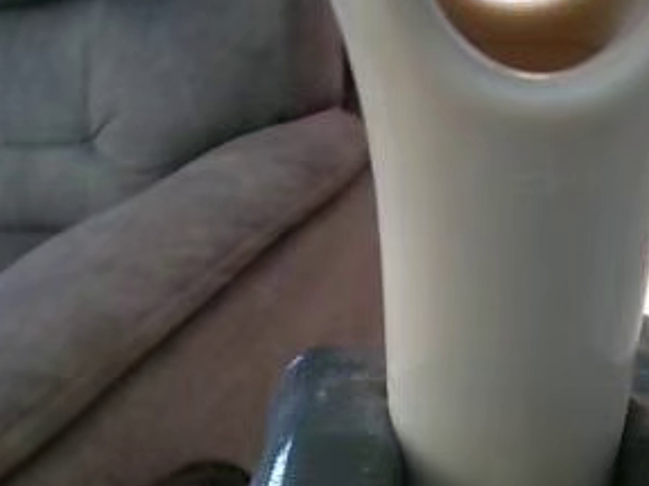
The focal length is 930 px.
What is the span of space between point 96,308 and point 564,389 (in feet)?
2.693

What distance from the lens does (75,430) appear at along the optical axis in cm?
83.1

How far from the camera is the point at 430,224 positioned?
0.067 meters

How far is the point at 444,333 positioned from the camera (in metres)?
0.069

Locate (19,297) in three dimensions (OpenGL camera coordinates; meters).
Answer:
(-0.276, -0.052, -0.877)

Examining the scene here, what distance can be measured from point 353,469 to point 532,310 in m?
0.019

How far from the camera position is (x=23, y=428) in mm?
802

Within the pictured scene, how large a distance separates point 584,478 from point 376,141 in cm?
3.2

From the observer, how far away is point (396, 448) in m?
0.076

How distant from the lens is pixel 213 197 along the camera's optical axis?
0.974 meters

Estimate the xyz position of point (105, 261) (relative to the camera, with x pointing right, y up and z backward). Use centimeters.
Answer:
(-20.4, -1.9, -90.0)

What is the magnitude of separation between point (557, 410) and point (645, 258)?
14 mm

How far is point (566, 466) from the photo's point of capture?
0.235 ft

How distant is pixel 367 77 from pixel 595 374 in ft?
0.090

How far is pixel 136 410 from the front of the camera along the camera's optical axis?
0.865m

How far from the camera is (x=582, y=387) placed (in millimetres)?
68

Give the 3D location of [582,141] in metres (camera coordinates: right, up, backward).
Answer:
(0.017, 0.007, -0.059)

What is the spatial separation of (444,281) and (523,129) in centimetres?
1.4
